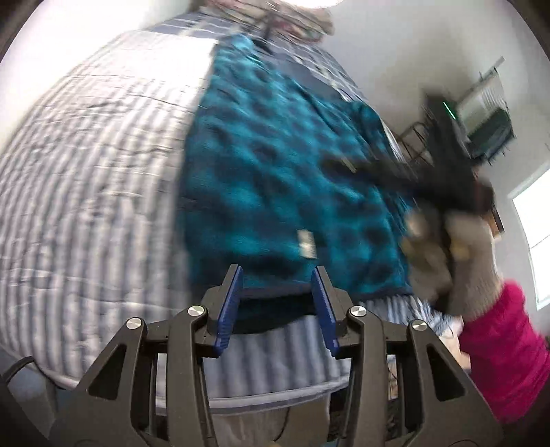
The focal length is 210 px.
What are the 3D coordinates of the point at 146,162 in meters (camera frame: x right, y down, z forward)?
(-0.162, -0.071, 0.226)

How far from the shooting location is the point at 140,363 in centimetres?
5.0

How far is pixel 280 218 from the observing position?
0.239m

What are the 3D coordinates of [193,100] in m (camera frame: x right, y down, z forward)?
(-0.137, -0.199, 0.300)

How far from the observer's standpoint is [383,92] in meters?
1.575

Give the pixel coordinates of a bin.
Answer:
(481, 116)

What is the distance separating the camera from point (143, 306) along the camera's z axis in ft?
0.536

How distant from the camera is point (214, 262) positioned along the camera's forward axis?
186 mm

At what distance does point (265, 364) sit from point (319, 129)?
1.286 ft

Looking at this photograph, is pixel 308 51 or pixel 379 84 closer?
pixel 308 51

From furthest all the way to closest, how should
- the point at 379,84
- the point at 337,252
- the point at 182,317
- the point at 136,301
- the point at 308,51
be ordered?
1. the point at 379,84
2. the point at 308,51
3. the point at 337,252
4. the point at 136,301
5. the point at 182,317

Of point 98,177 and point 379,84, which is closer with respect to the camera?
point 98,177

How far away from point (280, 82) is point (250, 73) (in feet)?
0.327

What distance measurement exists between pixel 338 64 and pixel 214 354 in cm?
161.2

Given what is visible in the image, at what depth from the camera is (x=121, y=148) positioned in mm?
218

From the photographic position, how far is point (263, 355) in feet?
0.603

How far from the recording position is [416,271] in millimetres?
146

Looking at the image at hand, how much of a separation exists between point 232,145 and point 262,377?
0.267 m
